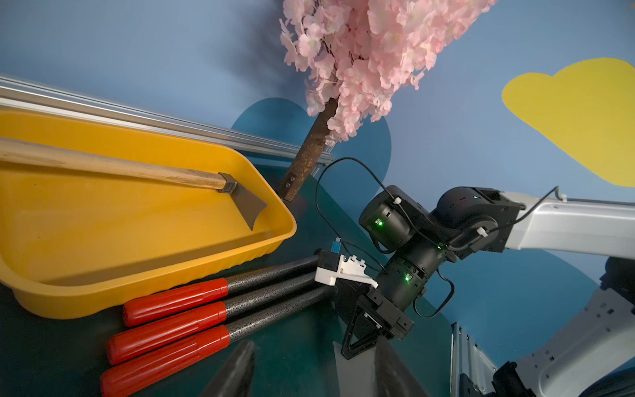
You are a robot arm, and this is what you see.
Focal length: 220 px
extra camera distance the spot at (271, 116) compared to the spot at (146, 106):
8 in
the spot at (538, 38) depth estimate:
21 in
depth to the spot at (521, 165):
23 in
the spot at (394, 271) distance from lens:
12 in
the spot at (243, 46)/the spot at (493, 149) closer to camera:
the spot at (243, 46)
est. distance the spot at (521, 165) to the spot at (146, 106):
33 in
spatial distance the spot at (271, 116) to the spot at (394, 271):
19 in
